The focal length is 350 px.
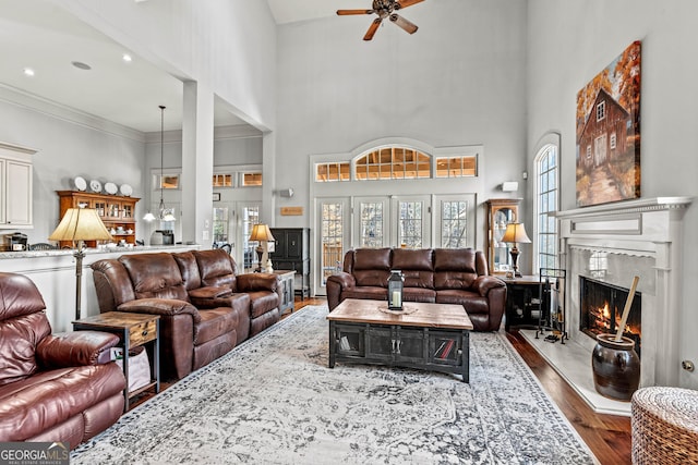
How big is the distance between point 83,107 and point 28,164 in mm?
1629

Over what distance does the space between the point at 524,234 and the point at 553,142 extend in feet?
4.38

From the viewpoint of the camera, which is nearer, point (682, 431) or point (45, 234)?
point (682, 431)

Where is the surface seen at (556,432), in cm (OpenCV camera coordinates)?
(131, 127, 220)

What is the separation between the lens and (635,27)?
3.02 metres

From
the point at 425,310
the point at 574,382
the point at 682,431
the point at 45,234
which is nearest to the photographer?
the point at 682,431

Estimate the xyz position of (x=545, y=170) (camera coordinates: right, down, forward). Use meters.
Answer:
(3.06, -0.97, 5.42)

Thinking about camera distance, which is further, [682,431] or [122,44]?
[122,44]

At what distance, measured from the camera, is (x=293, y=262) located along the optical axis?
22.2ft

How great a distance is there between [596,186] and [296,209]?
5.11 metres

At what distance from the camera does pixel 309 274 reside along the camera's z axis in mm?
7141

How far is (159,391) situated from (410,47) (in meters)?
6.72

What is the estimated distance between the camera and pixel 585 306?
3930 millimetres

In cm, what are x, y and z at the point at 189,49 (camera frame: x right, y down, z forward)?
(-218, -250, 477)

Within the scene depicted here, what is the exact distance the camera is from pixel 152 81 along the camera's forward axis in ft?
18.7

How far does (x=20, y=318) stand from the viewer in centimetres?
225

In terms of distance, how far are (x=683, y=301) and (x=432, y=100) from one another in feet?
16.8

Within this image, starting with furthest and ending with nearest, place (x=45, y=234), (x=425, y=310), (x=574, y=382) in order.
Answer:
1. (x=45, y=234)
2. (x=425, y=310)
3. (x=574, y=382)

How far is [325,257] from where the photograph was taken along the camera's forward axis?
7.12 m

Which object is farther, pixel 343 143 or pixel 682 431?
pixel 343 143

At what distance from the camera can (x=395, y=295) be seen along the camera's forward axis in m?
3.49

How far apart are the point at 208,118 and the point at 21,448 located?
450 centimetres

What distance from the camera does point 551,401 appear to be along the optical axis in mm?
2623
